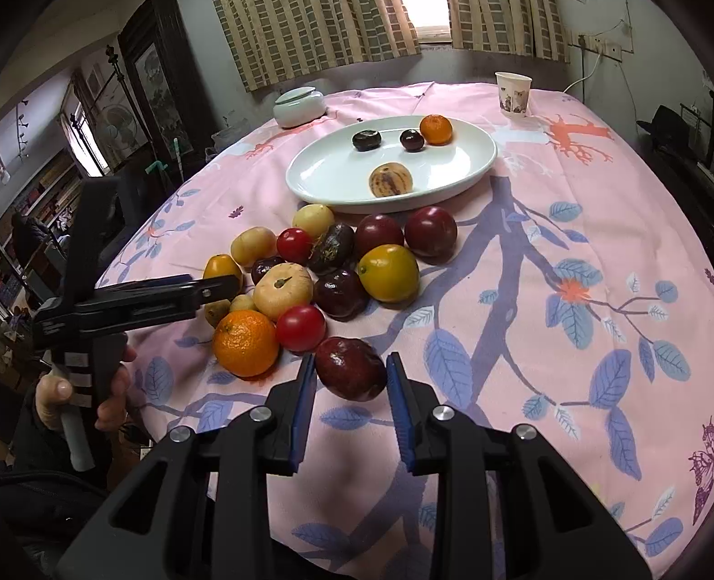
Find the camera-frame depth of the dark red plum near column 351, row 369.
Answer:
~10.9 cm
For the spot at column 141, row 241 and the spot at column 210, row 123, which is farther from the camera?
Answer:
the spot at column 210, row 123
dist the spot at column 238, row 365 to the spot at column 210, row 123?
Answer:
~187.2 cm
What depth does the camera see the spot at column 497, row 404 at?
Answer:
~13.0 cm
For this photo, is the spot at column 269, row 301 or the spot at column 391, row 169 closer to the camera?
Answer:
the spot at column 269, row 301
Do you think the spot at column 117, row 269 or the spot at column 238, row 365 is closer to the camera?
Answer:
the spot at column 238, row 365
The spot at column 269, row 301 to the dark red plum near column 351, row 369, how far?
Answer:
~10.6 cm
